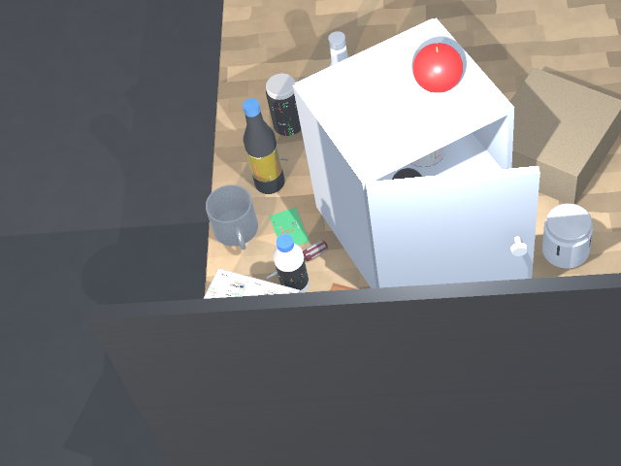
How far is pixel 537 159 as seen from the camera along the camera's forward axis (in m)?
2.041

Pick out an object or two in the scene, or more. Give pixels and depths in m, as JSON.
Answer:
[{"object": "bottle", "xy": [290, 264], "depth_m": 1.966}, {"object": "jar", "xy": [282, 104], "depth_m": 2.180}]

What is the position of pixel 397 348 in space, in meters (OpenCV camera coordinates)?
(0.112, 0.148, 1.446)

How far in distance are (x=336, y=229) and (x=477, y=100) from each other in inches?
16.16

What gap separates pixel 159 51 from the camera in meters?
3.317

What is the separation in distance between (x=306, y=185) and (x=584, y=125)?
538mm

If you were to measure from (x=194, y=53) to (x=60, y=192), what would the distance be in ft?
1.928

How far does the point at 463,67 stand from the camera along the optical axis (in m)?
1.852

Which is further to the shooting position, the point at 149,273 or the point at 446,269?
the point at 149,273

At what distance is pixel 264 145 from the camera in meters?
2.072

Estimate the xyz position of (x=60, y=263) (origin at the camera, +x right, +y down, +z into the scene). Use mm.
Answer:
(-650, 80, 2922)

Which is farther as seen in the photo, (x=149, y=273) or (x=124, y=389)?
(x=149, y=273)

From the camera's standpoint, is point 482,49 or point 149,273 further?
point 149,273

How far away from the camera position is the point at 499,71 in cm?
229.7

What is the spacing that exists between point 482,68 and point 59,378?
125.8cm

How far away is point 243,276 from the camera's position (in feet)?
6.610

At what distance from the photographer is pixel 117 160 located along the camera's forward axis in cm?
309.8

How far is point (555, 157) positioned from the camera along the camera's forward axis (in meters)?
2.038
